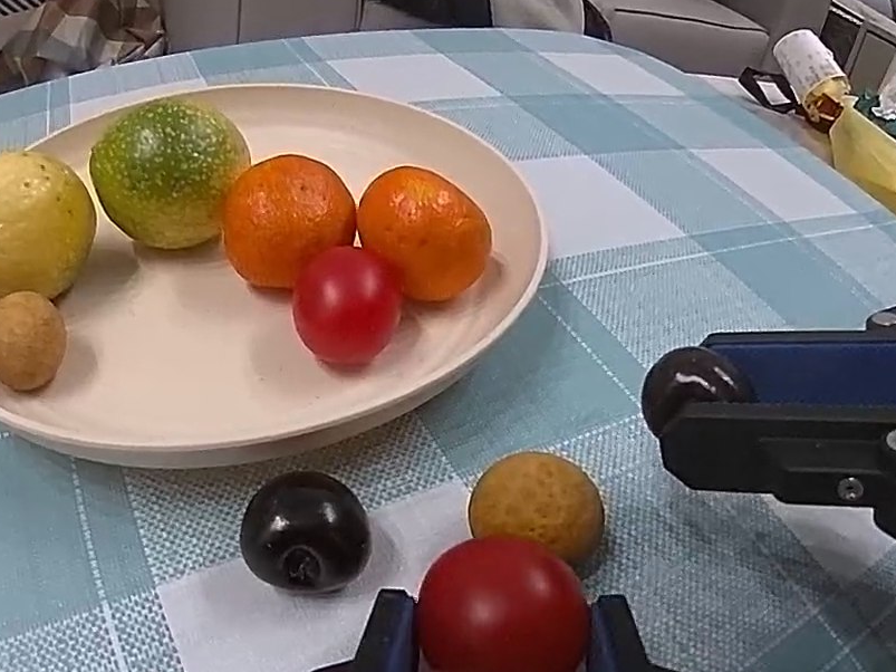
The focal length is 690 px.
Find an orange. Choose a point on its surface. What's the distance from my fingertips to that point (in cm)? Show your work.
Where the fingertips would meet: at (499, 615), depth ≈ 13.1 cm
Orange: at (417, 220), depth ≈ 22.0 cm
Forward = object depth - fingertip depth = 22.0 - 13.1 = 8.9 cm
Right of the fingertips ≈ -2.7 cm
Down from the fingertips ≈ -10.6 cm
Total distance = √(forward² + right² + down²) = √(8.9² + (-2.7)² + (-10.6)²) = 14.1 cm
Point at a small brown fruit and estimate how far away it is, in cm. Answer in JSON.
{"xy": [20, 330], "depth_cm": 17.4}
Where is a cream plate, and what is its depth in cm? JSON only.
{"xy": [188, 366], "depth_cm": 21.5}
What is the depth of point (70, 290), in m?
0.227
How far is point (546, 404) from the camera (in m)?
0.237
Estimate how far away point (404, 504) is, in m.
0.199
